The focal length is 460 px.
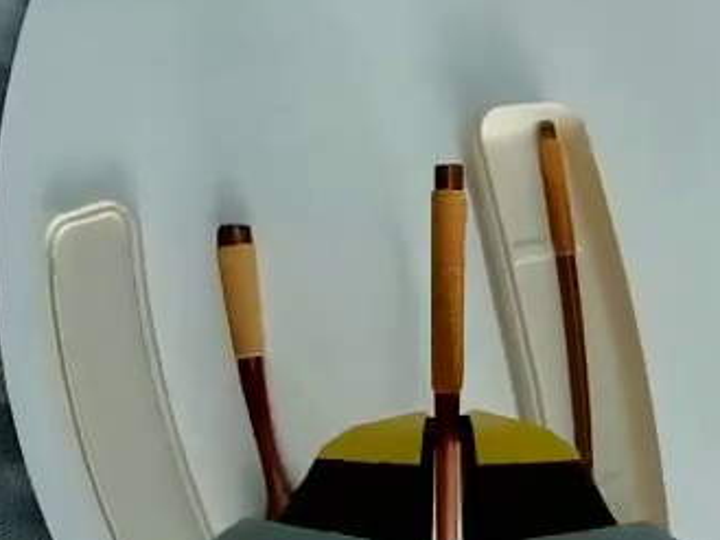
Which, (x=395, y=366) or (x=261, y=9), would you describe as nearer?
(x=395, y=366)

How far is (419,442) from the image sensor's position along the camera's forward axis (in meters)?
0.10

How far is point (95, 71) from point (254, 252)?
0.483 feet

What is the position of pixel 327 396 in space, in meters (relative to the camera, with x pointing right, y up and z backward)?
(-0.015, -0.054, -0.191)

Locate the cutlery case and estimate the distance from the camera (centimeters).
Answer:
(620,355), 17.8 centimeters

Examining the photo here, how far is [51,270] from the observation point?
196 millimetres

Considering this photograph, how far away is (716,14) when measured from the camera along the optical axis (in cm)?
22.2

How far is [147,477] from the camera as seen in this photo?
7.20 inches

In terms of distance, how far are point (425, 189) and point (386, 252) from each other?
0.111 feet

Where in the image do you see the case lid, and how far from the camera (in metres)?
[108, 377], 0.189 metres

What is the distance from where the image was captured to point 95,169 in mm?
204

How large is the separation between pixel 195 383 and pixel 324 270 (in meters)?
0.08

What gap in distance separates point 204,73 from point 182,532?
0.730ft

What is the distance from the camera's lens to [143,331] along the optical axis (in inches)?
7.57

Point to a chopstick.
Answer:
[445, 355]

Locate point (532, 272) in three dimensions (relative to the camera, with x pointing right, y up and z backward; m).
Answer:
(0.076, -0.002, -0.195)

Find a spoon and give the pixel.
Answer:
(246,355)

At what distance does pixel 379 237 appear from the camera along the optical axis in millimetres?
200

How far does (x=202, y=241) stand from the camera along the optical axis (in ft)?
0.66
